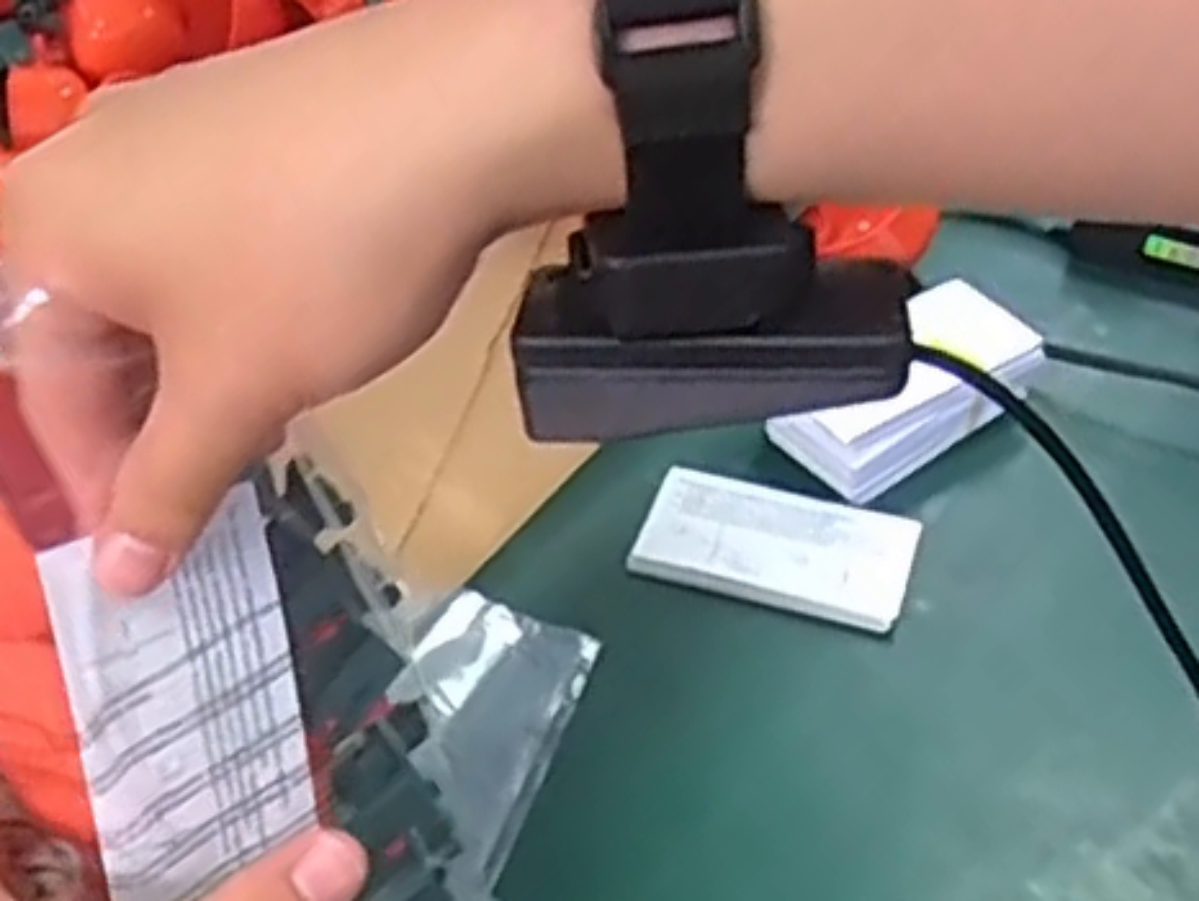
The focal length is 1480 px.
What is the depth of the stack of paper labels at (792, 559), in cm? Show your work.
Edge pixels: (647, 515), (910, 580)
Actual span ≈ 10.6 cm
Span in pixels = √((910 − 647)² + (580 − 515)²) = 271 px
Depth = focal length × actual span ÷ span in pixels = 1480 × 10.6 ÷ 271 = 57.9 cm
